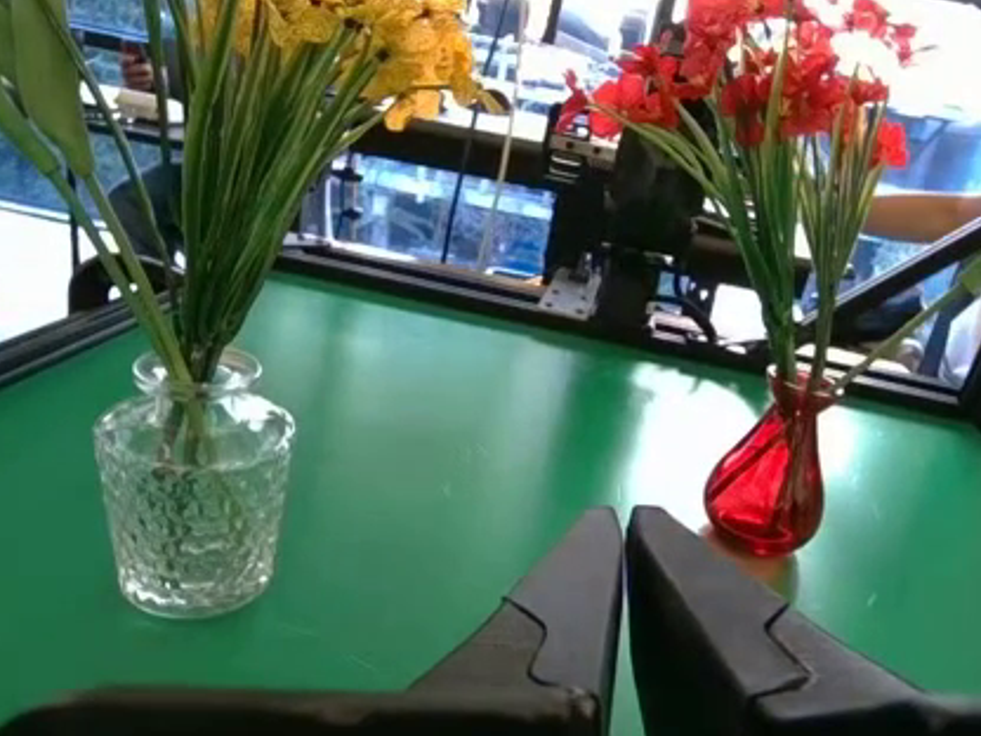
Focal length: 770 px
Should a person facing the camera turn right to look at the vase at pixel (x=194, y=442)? Yes.
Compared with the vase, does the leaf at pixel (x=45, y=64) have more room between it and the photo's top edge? No.
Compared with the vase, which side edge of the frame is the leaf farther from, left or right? Right.
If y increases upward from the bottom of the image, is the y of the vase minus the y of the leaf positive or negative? Negative.
